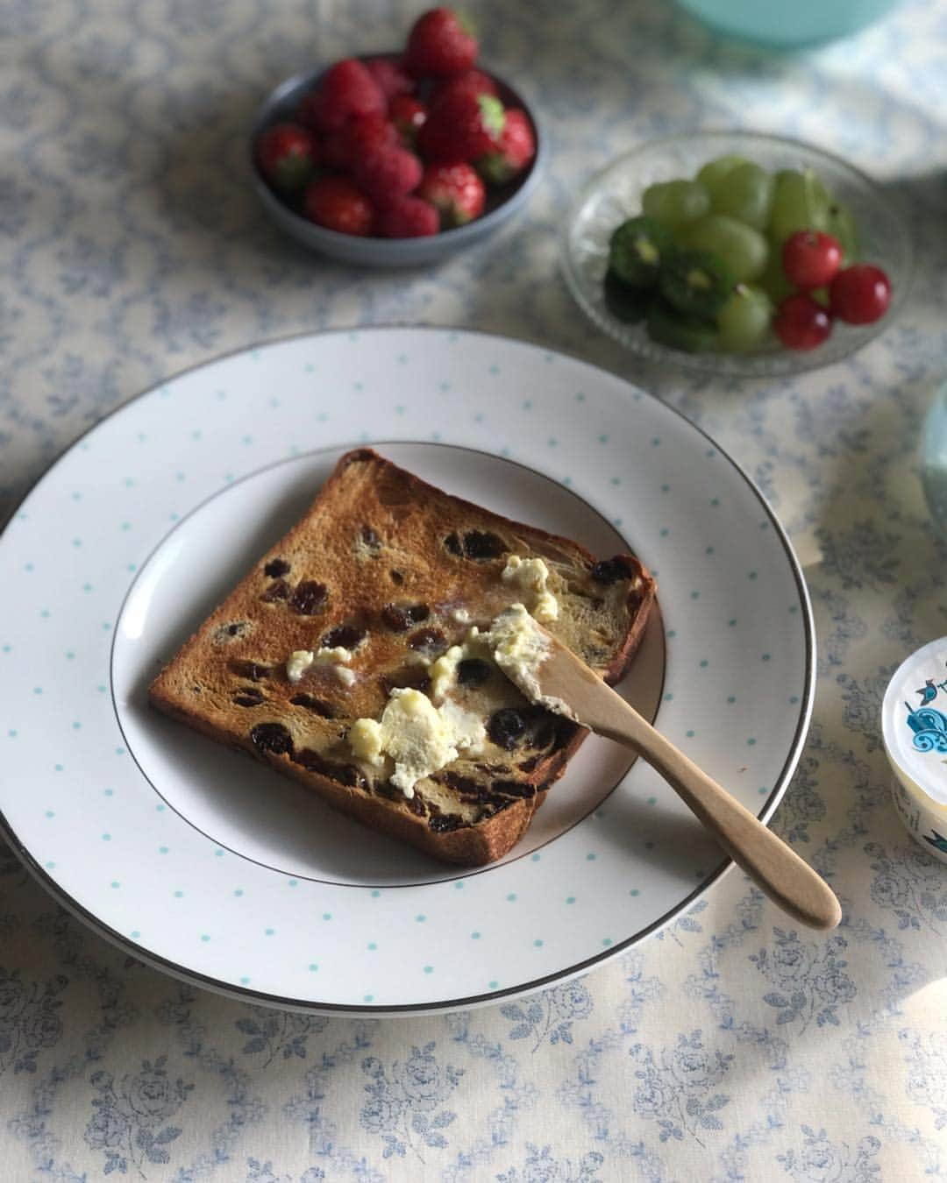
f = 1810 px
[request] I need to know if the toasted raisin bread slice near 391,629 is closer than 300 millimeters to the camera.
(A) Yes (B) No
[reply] B
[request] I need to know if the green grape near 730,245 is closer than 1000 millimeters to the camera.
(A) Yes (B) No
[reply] A
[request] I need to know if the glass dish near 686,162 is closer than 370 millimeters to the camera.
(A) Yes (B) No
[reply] B
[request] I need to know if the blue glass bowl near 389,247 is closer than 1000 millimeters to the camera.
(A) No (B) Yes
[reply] B
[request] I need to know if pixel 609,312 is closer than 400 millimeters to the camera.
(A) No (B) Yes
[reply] A
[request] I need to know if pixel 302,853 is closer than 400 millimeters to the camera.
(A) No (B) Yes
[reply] A
